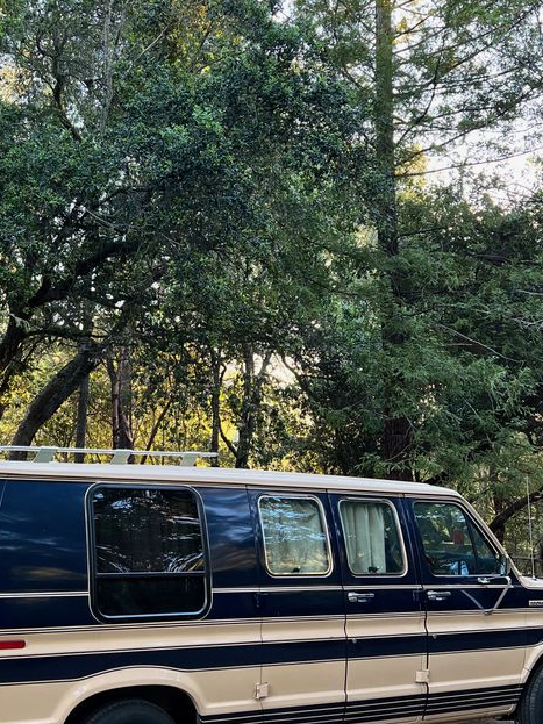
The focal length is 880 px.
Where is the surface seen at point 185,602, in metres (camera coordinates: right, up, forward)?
(-0.52, -1.45, 5.32)

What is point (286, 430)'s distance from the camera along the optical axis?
16.3 metres

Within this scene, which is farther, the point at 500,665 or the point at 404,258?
the point at 404,258

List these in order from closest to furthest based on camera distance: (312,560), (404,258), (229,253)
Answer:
(312,560)
(229,253)
(404,258)

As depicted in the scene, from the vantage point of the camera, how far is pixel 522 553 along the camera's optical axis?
3285 cm

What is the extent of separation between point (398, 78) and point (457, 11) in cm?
143

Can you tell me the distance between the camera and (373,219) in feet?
47.5

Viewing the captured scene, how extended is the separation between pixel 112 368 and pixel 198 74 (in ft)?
18.8

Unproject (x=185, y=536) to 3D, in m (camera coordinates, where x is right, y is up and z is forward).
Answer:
(-0.53, -1.08, 5.44)

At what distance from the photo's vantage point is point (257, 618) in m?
5.57

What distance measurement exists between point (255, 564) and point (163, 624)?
2.49 ft

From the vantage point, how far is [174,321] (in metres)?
13.8

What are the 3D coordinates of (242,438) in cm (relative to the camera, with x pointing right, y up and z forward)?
(-53, -138, 1593)

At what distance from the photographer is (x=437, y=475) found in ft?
48.6

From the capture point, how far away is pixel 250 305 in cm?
1371

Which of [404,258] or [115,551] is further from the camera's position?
[404,258]

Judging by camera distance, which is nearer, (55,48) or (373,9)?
(55,48)

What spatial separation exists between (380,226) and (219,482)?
977cm

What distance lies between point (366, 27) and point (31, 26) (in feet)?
19.7

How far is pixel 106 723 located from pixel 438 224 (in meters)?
13.1

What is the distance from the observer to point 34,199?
11.1m

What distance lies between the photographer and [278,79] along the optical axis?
468 inches

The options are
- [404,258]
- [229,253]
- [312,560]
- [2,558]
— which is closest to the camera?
[2,558]
